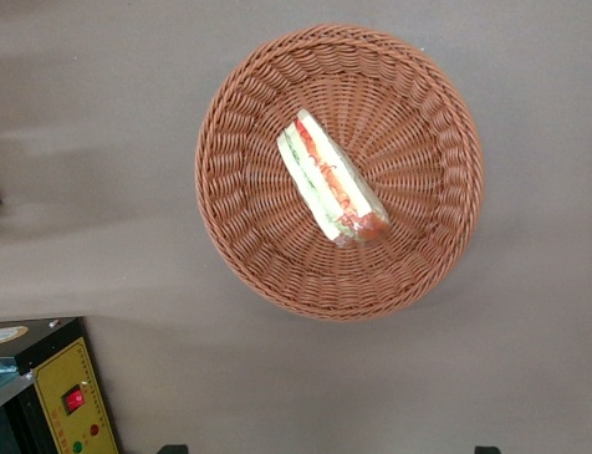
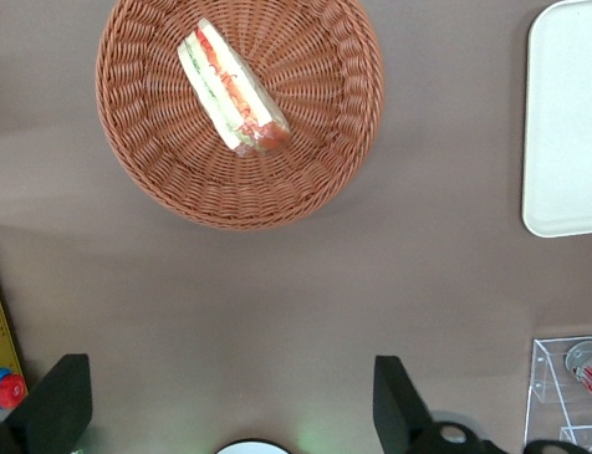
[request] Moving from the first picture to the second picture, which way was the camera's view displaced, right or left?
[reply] right
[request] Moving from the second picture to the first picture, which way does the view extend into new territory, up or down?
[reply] up
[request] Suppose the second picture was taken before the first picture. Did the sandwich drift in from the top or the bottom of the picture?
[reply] the top
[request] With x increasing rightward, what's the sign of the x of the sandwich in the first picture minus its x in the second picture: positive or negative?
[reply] positive
